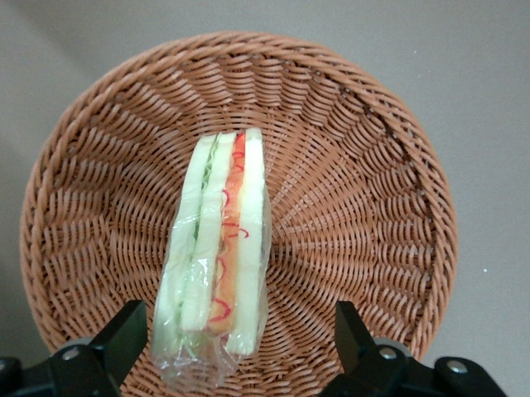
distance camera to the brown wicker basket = 25.5 centimeters.
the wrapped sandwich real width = 5.4 centimeters.
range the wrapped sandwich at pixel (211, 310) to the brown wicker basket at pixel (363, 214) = 15.4 centimeters.
